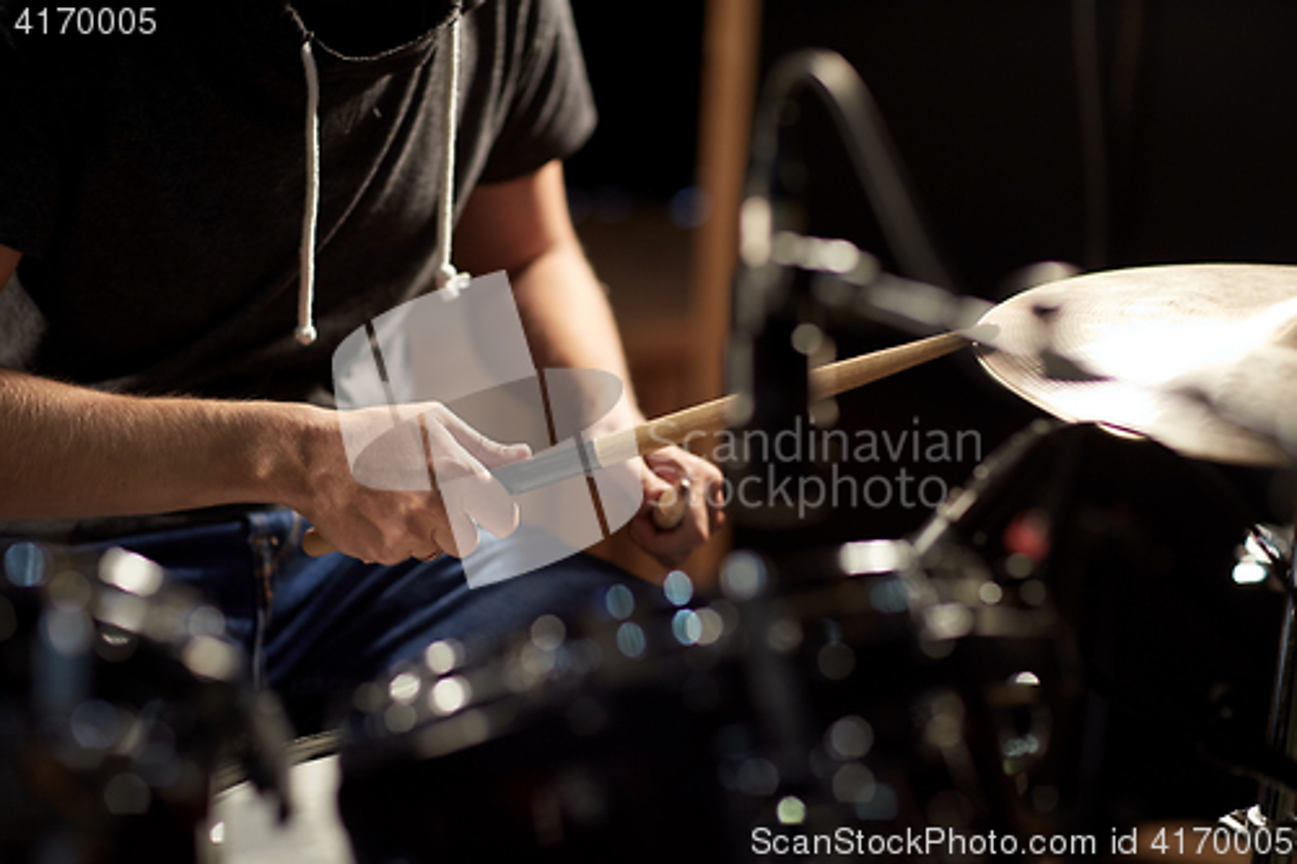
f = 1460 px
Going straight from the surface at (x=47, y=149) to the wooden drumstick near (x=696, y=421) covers thirty-seven centimetres.
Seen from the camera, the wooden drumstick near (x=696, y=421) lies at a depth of seventy-seven centimetres.
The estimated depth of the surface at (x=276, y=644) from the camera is eighty-nine centimetres.
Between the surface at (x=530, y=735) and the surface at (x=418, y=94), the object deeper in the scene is the surface at (x=418, y=94).
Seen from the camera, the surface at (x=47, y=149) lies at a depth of seventy-six centimetres.
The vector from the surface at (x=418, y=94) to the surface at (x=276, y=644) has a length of thirty-five centimetres.
